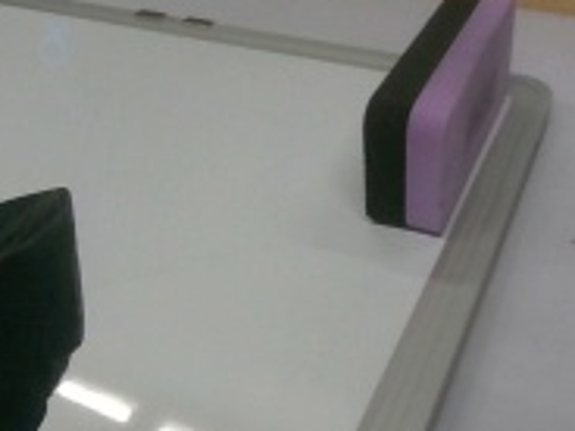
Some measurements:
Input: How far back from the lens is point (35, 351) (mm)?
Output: 78
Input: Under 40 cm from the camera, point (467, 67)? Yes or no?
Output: yes
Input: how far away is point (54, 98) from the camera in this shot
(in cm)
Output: 33.9
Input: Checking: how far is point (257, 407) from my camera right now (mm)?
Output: 196
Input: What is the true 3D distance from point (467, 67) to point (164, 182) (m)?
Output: 0.128
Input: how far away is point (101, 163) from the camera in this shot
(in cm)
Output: 29.2
